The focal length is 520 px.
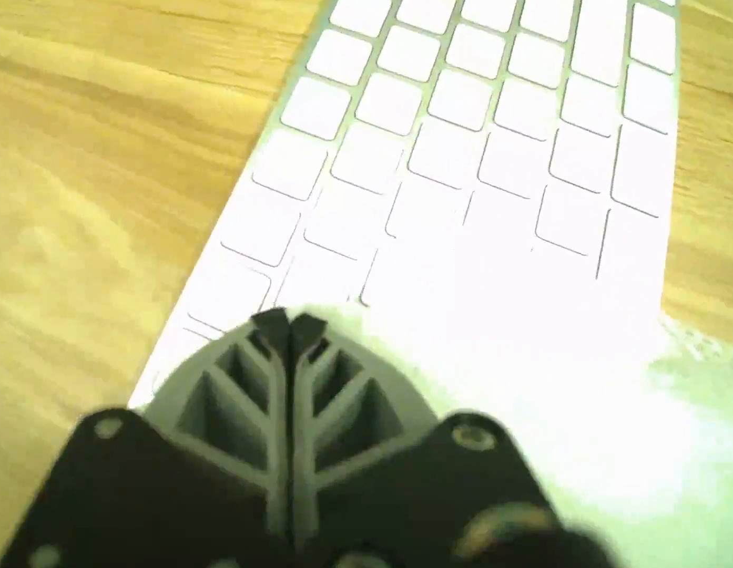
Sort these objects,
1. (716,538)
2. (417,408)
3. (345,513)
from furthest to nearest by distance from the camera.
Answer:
(716,538) > (417,408) > (345,513)

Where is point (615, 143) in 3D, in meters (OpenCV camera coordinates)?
(0.073, -0.039, 0.148)

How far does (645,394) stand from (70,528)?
0.425 ft

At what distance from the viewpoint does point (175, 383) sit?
0.092 m

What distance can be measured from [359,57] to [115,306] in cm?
10.0

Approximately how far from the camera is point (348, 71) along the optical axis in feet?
0.472

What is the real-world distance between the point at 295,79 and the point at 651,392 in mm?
129

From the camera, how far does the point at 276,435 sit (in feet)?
0.286

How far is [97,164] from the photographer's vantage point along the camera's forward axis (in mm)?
136

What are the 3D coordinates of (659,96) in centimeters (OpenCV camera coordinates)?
(9.3, -5.6, 15.5)

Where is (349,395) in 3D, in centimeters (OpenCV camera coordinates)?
(-0.3, 2.0, 9.6)

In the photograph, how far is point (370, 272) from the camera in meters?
0.130

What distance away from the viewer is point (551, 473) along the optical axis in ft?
0.410

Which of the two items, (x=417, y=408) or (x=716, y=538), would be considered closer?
(x=417, y=408)

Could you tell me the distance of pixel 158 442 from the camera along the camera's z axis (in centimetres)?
7.5

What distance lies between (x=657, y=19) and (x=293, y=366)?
0.544 feet

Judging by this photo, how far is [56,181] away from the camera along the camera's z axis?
0.133 meters

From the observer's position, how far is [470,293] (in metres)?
0.132

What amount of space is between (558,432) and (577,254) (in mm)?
45

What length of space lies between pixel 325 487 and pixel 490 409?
6.3cm

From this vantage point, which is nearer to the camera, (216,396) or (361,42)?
(216,396)

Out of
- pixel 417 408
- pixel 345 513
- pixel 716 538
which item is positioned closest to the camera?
pixel 345 513

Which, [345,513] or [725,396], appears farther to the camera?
[725,396]
